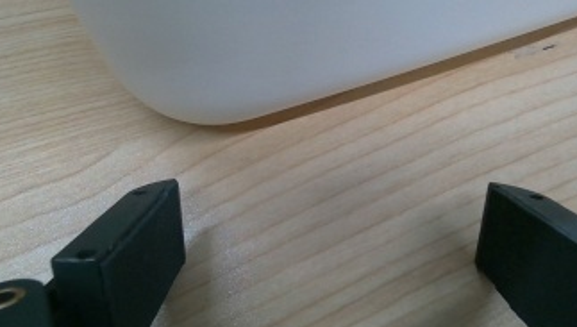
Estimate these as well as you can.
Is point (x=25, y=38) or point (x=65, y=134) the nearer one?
point (x=65, y=134)
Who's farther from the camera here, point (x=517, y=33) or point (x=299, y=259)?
point (x=517, y=33)
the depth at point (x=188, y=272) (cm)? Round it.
10 cm
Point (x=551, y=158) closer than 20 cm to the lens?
yep
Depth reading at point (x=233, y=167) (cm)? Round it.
12 cm
